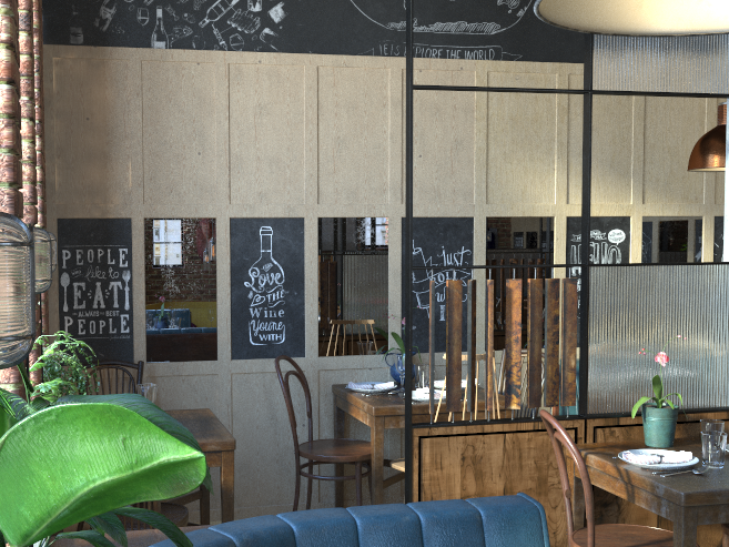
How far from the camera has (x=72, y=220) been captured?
4.96 m

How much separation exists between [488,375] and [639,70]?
4.37ft

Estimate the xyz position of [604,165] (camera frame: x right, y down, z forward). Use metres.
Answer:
(1.39, -0.63, 5.86)

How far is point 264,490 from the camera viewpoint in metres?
5.32

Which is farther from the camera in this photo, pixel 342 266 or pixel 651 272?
pixel 342 266

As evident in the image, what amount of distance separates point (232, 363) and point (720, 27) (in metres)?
3.92

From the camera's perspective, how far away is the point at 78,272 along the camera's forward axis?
16.3ft

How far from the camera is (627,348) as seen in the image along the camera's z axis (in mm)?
3960

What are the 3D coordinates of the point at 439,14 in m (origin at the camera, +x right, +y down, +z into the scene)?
(0.41, -1.44, 5.54)

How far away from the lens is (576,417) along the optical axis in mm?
3868

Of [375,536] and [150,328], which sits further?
[150,328]

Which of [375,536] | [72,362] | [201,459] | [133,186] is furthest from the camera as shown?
[133,186]

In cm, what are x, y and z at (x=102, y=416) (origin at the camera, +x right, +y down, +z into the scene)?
(-9, 5, 35)

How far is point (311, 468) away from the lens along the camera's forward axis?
5.20 metres

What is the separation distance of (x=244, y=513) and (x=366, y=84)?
2.44 m

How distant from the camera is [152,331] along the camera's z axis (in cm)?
511

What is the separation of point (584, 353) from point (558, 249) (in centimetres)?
197

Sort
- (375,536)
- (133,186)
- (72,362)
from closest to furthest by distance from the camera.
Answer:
(375,536) < (72,362) < (133,186)

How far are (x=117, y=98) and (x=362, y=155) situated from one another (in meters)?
1.35

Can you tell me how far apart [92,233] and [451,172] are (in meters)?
2.01

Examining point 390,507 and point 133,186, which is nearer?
point 390,507

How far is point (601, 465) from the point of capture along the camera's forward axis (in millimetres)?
3605

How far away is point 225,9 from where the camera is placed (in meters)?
5.18
